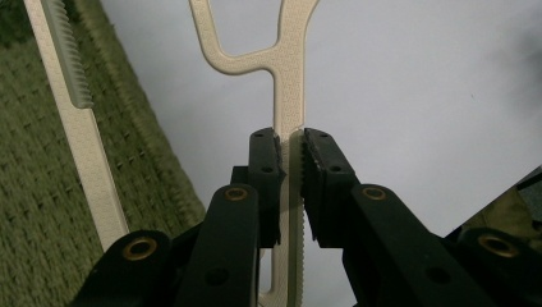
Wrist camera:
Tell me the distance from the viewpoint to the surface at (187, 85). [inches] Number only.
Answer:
11.0
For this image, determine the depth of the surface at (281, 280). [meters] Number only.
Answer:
0.104
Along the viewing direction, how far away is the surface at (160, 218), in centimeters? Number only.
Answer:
26.1
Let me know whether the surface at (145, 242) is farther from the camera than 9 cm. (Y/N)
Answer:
N
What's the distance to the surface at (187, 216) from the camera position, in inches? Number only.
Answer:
10.5
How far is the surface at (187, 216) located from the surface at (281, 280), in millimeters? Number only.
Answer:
182
